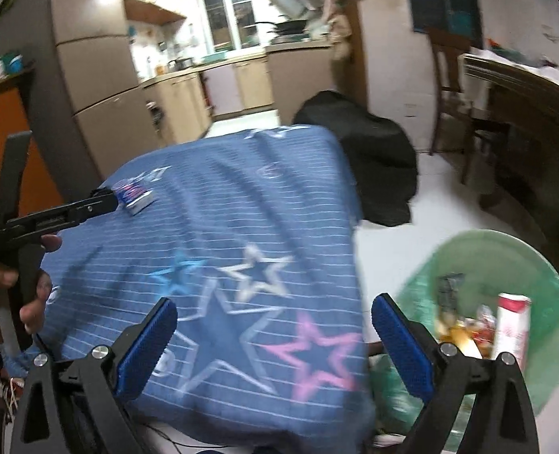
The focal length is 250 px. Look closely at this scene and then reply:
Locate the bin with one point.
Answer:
[513, 273]

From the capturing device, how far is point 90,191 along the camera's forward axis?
2.992 feet

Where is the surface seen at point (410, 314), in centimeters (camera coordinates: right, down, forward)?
(13.0, 8.5, 20.7)

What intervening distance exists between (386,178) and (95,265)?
1.208 meters

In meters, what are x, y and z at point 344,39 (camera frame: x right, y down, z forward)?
(0.400, -1.155, 1.142)

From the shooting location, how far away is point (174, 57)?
8.977ft

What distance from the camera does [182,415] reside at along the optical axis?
0.436 feet

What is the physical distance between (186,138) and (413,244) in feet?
6.619

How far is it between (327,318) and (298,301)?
3.0 centimetres

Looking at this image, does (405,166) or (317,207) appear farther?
(405,166)

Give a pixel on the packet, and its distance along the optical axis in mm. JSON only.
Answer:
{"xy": [135, 197], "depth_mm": 359}

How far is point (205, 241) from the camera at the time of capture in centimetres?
27.8

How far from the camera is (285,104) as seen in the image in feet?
5.331

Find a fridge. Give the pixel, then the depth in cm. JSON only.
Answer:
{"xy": [93, 73], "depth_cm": 72.6}

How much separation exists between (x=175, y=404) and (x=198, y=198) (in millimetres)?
286

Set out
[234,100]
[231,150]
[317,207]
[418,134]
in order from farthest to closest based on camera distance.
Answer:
[234,100]
[418,134]
[231,150]
[317,207]

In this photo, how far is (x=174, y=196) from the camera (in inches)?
15.03

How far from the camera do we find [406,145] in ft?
3.810

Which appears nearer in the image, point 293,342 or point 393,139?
point 293,342

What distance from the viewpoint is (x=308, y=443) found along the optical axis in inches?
4.59
